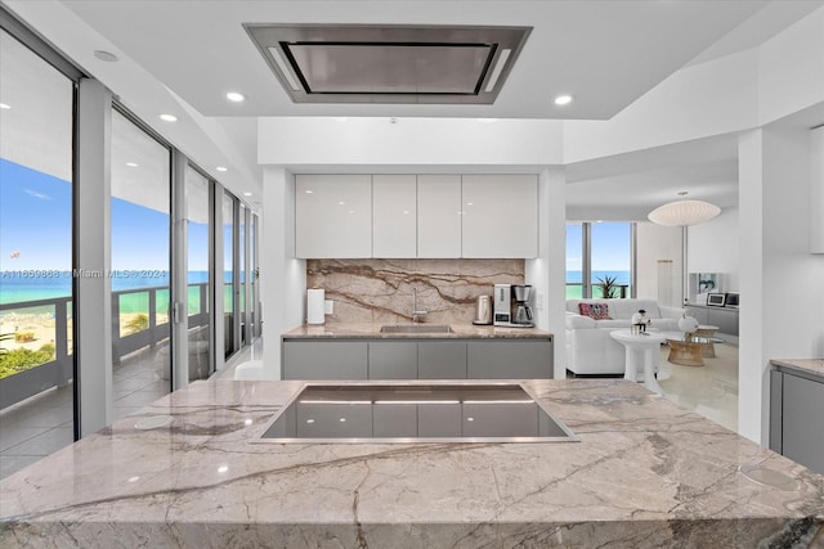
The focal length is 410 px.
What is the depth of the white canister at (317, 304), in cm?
369.9
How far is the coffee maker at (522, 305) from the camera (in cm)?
365.8
